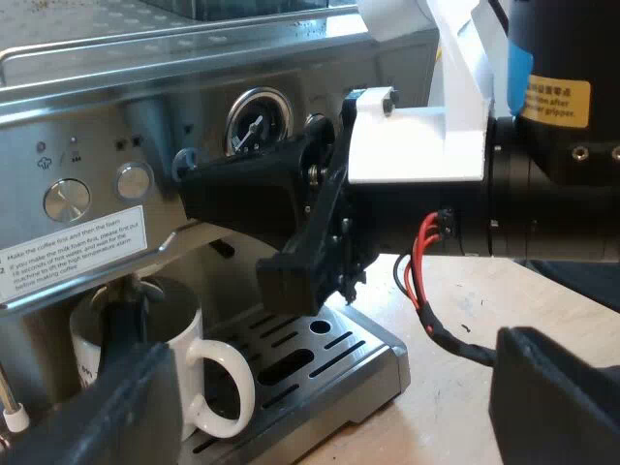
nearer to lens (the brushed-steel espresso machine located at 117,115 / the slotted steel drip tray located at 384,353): The brushed-steel espresso machine
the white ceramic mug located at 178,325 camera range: 375 millimetres
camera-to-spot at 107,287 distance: 319 millimetres
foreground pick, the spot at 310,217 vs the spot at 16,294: The spot at 310,217
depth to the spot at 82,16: 321 millimetres
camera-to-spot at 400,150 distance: 217 millimetres
